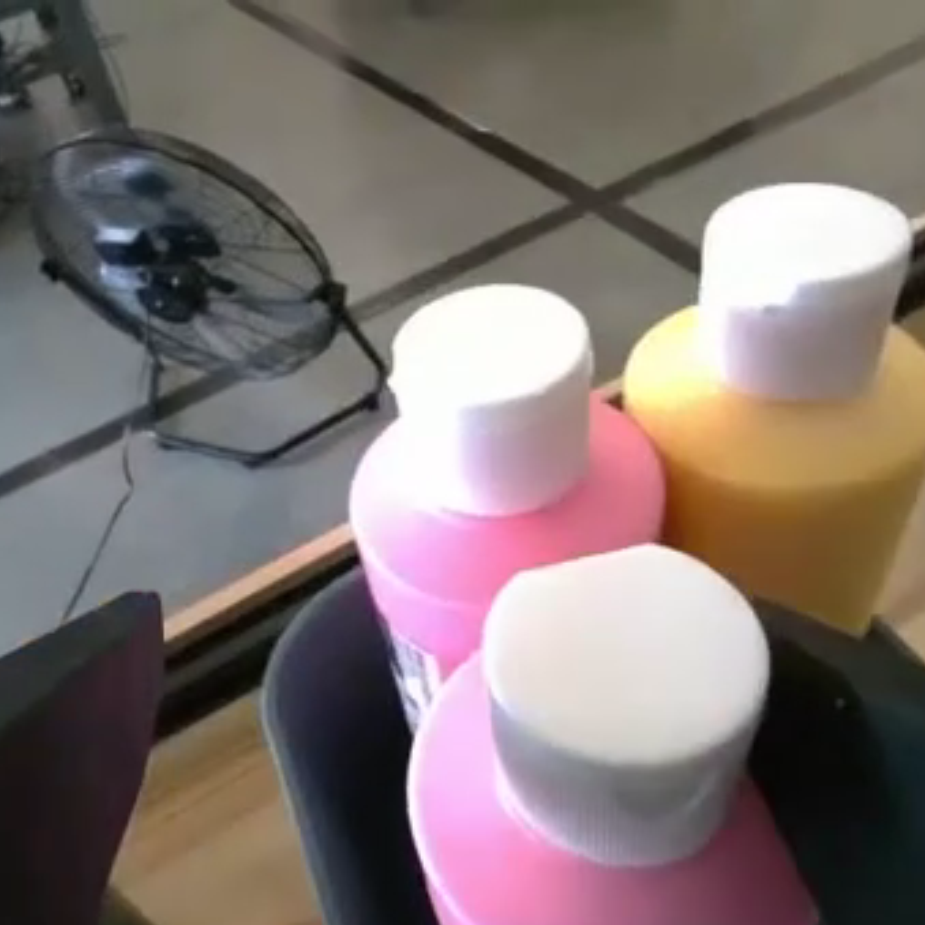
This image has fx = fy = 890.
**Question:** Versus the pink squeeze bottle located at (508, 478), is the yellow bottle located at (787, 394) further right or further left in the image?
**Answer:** right

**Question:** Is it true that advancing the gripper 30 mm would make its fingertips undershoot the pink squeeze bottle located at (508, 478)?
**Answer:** no

